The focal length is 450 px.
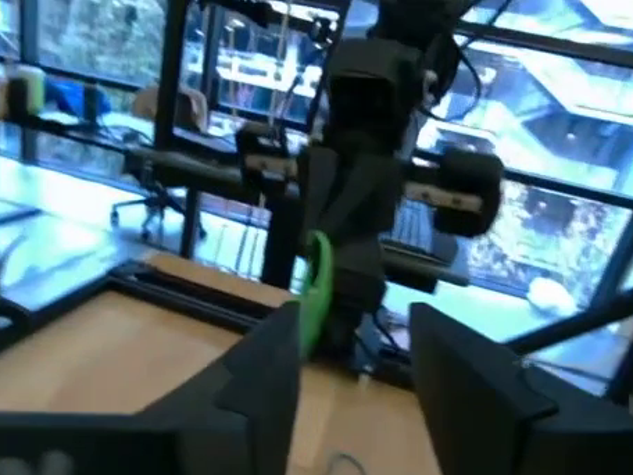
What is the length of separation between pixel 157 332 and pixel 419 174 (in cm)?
46.1

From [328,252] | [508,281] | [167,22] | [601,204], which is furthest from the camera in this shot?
[508,281]

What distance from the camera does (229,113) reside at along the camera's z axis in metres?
3.358

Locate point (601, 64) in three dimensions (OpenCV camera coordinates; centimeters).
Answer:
(181.1, -109.9, 291.4)

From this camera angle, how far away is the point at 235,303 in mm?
719

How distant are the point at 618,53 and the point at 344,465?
3.322m

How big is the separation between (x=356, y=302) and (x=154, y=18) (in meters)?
3.534

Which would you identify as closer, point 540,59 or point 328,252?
point 328,252

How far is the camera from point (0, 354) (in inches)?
19.92

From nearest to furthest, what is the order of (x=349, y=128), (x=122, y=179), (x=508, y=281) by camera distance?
(x=349, y=128)
(x=508, y=281)
(x=122, y=179)

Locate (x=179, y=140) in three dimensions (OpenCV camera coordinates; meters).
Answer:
(-0.327, -0.230, 1.061)

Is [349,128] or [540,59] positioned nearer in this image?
[349,128]

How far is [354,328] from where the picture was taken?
642mm

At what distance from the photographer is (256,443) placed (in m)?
0.060

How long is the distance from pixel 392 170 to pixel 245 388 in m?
0.240

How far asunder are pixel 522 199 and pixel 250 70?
2.158 metres

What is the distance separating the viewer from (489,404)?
0.066 m

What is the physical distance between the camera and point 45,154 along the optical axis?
3.712 m

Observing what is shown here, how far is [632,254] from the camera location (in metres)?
3.127

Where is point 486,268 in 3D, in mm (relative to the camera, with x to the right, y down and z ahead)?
(1273, 235, 3415)

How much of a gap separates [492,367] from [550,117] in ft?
11.370

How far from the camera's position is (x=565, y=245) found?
10.683ft

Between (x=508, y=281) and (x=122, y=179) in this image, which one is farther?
(x=122, y=179)
